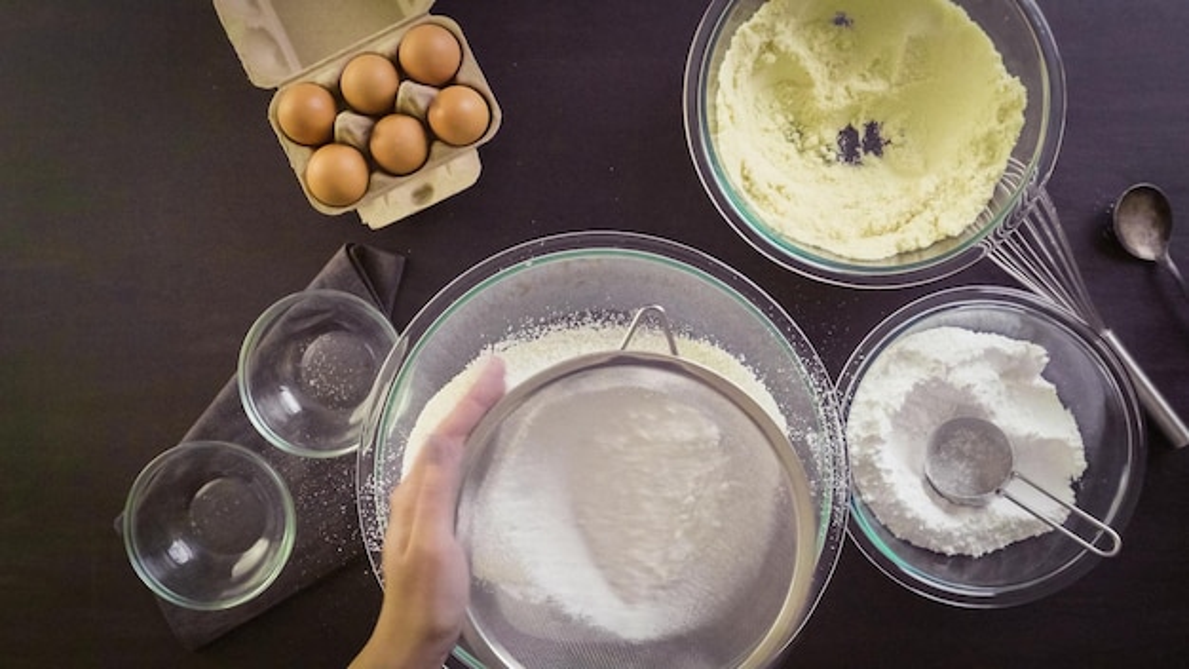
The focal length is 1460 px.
[INFO] distance the gray cloth napkin at pixel <302, 476> to the clear glass bowl at pixel <1077, 394>: 22.1 inches
[INFO] the clear glass bowl at pixel <1077, 394> breadth: 8.8 inches
[INFO] the gray cloth napkin major axis length: 12.0 inches
